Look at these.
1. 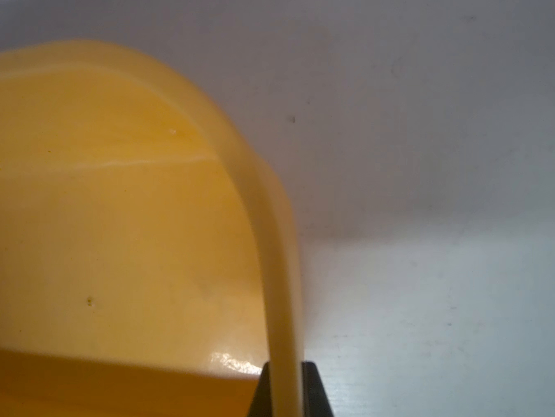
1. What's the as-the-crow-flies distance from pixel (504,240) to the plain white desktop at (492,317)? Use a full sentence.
From pixel (504,240) to the plain white desktop at (492,317) it is 1.4 inches.
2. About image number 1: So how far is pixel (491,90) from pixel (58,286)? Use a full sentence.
Taking depth into account, pixel (491,90) and pixel (58,286) are 9.5 inches apart.
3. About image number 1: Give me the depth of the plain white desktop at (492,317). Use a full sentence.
The estimated depth of the plain white desktop at (492,317) from the camera is 5.1 inches.
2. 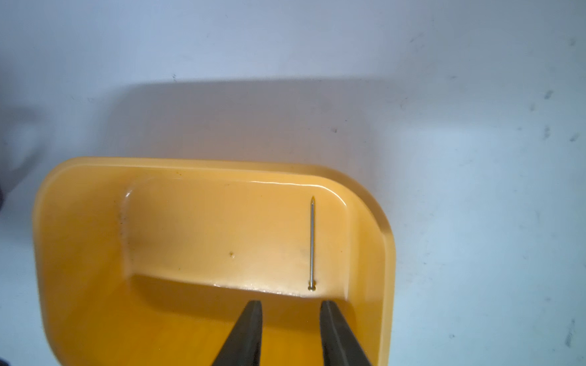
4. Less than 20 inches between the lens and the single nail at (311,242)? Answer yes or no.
yes
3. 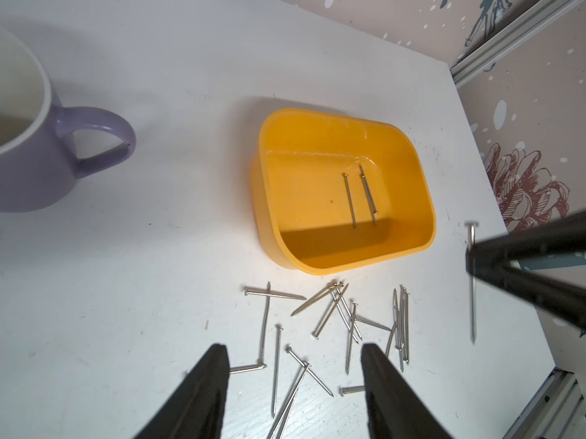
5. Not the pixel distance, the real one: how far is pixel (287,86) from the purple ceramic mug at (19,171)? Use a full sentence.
The purple ceramic mug at (19,171) lies at a distance from pixel (287,86) of about 11.8 inches.
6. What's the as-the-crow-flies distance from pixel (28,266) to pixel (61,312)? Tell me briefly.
From pixel (28,266) to pixel (61,312) it is 1.6 inches.
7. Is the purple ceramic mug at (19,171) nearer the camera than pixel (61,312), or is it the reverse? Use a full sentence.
In this photo, of the purple ceramic mug at (19,171) and pixel (61,312), the one closer to the camera is the purple ceramic mug at (19,171).
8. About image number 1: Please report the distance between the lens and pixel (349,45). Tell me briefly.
Pixel (349,45) has a depth from the camera of 5.4 inches.
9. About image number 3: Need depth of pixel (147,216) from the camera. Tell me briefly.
The distance between the lens and pixel (147,216) is 9.1 inches.
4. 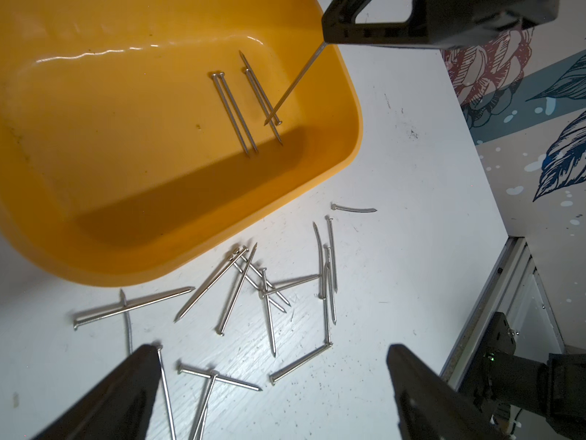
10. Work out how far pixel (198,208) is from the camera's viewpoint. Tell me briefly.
The photo places pixel (198,208) at a depth of 7.7 inches.
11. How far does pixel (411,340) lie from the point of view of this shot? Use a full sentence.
From where the picture was taken, pixel (411,340) is about 13.0 inches away.
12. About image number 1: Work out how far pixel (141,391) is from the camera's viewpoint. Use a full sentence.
Seen from the camera, pixel (141,391) lies at a depth of 5.9 inches.
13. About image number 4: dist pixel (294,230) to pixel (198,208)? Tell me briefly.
The 3D distance between pixel (294,230) and pixel (198,208) comes to 3.8 inches.
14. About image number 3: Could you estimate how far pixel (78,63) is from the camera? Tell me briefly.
The distance between the lens and pixel (78,63) is 9.2 inches.
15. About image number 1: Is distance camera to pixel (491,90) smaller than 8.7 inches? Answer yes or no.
yes
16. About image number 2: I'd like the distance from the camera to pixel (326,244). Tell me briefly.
Looking through the camera, pixel (326,244) is about 7.5 inches away.
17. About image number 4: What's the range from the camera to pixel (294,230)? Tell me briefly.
The scene depth at pixel (294,230) is 9.8 inches.
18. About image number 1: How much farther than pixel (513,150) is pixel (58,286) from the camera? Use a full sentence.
The front-to-back separation from pixel (513,150) back to pixel (58,286) is 1.3 inches.
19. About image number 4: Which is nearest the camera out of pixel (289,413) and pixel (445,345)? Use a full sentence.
Between pixel (289,413) and pixel (445,345), the one that comes first in depth is pixel (289,413).
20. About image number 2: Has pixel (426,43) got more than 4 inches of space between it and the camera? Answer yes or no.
yes
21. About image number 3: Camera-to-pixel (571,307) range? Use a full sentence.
The estimated depth of pixel (571,307) from the camera is 3.8 inches.
